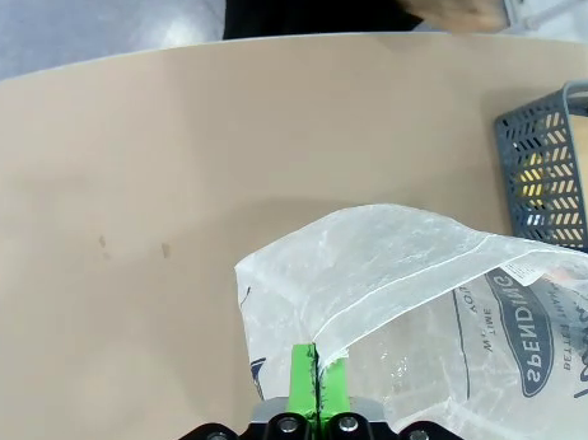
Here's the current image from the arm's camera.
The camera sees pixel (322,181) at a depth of 460 mm.
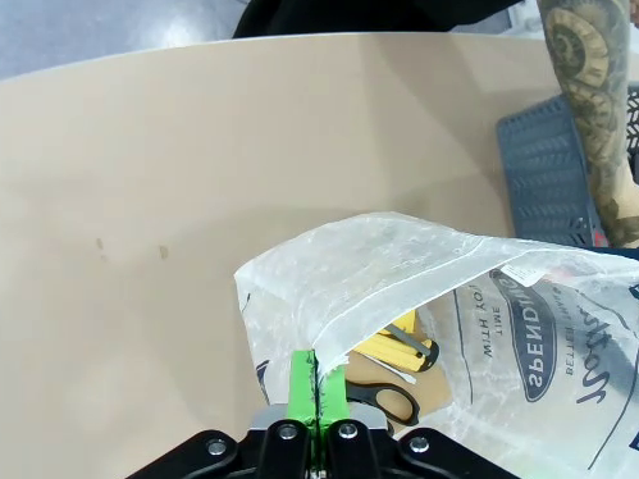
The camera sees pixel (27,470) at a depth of 340 mm.
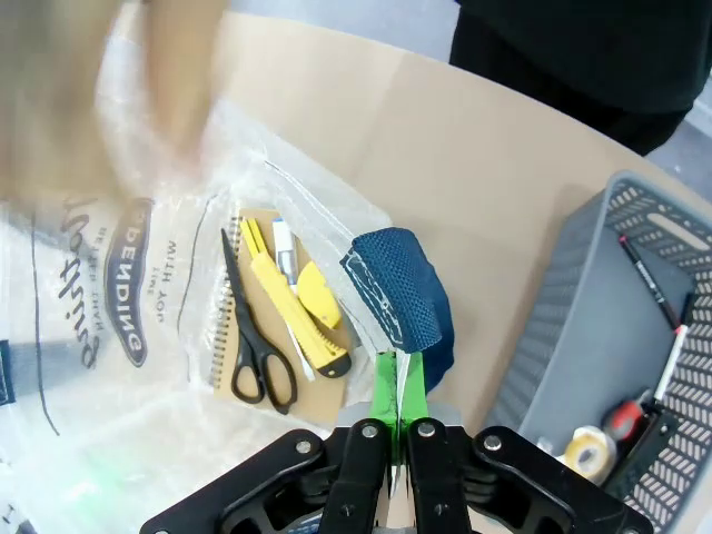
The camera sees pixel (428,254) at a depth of 366 mm.
